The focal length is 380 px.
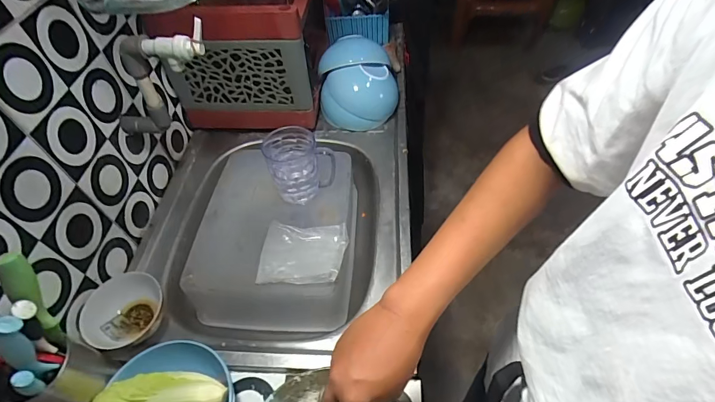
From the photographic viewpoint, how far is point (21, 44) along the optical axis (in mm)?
485

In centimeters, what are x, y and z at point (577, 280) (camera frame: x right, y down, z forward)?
(17.9, 6.5, 31.2)

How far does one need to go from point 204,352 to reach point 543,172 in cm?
49.6

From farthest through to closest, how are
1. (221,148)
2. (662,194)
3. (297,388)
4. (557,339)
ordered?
(221,148)
(297,388)
(557,339)
(662,194)

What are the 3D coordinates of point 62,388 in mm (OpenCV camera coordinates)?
(-354, 225, 460)

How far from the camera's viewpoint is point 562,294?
0.331m

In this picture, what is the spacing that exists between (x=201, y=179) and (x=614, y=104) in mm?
740

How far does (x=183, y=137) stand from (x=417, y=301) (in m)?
0.735

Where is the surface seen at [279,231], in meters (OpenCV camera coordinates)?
(-0.136, 0.053, 0.667)

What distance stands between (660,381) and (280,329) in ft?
1.918

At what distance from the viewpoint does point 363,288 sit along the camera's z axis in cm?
76.1

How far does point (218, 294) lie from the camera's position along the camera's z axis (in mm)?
627

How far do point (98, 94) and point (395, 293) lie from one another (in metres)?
0.584

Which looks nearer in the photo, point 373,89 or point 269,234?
point 269,234

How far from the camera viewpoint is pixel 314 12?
0.955 m

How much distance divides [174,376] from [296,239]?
0.266 metres

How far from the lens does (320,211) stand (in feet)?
2.390

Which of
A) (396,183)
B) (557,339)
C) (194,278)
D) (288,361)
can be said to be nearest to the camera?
(557,339)

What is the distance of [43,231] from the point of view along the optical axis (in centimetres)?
52.3

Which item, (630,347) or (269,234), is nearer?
(630,347)

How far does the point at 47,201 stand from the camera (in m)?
0.529

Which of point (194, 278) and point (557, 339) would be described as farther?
point (194, 278)

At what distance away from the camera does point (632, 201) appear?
25.4cm
